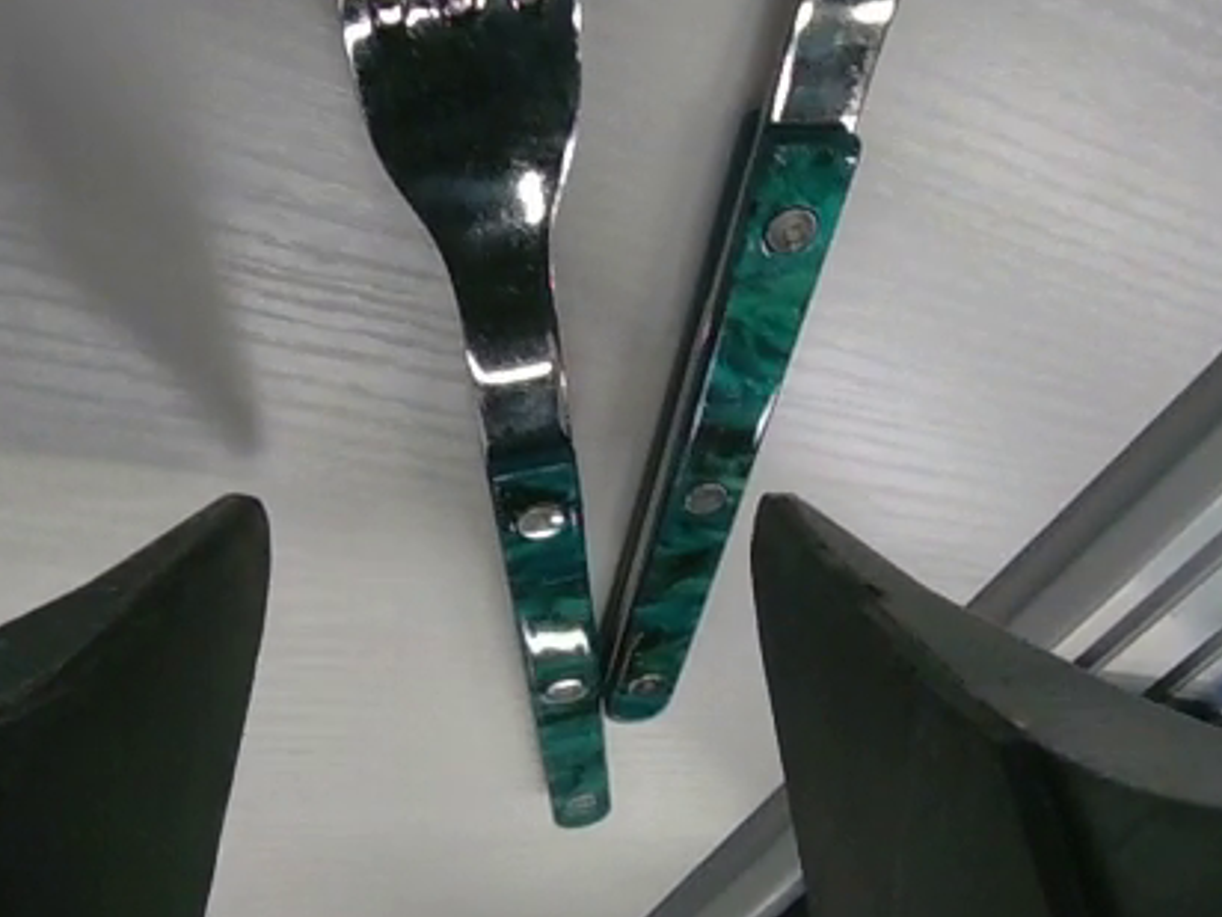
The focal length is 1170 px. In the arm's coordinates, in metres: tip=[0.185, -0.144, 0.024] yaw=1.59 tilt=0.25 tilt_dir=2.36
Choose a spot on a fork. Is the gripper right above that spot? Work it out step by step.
Fork: at (479, 140)
Going straight down, the gripper lands at: (500, 484)
Gap right in the picture: about -0.002 m
Gap up in the picture: about 0.050 m
Picture right, in the arm's axes = (cos(yaw), sin(yaw)) = (cos(1.59), sin(1.59)) = (-0.019, 1.000)
Picture up, in the arm's axes = (-sin(yaw), cos(yaw)) = (-1.000, -0.019)
Move = gap right * picture right + gap up * picture up = -0.002 * (-0.019, 1.000) + 0.050 * (-1.000, -0.019) = (-0.050, -0.003) m
Target = tip + move = (0.185, -0.144) + (-0.050, -0.003) = (0.135, -0.147) m
Distance to move = sqrt((-0.050)^2 + (-0.003)^2) = 0.050 m
Lined up (within 0.02 m)? 0.050 >= 0.02, so no
